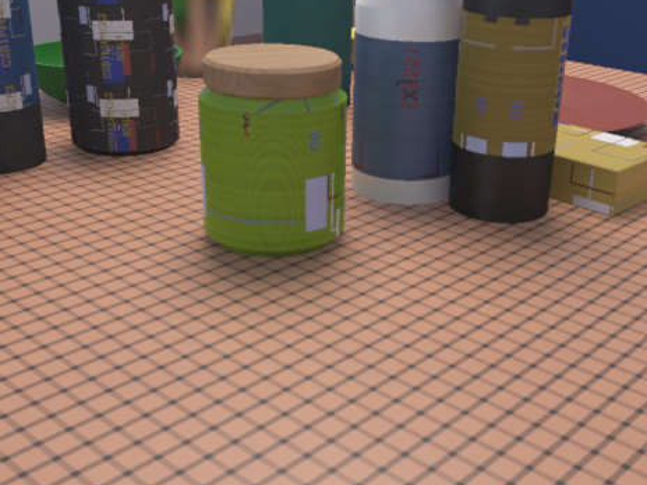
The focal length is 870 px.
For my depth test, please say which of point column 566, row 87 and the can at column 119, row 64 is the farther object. Point column 566, row 87.
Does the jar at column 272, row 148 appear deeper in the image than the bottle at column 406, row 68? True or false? False.
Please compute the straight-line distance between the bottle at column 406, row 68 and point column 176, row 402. 24.9 cm.
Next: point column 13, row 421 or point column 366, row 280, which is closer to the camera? Point column 13, row 421.
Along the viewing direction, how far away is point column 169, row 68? 59.8 cm.
